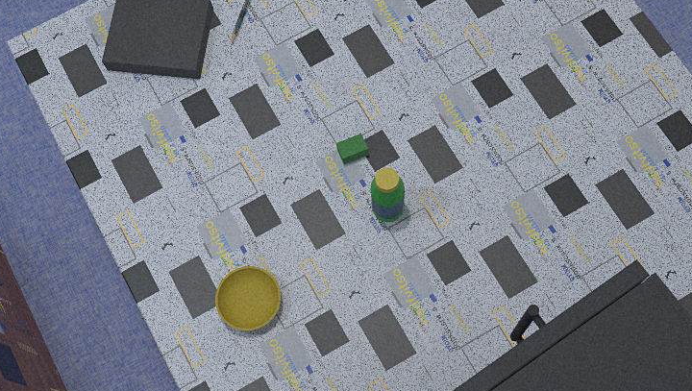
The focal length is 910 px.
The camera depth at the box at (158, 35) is 1.34 meters.
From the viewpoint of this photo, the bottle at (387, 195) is 1.17 meters away.
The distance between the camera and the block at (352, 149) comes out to 1.27 meters.
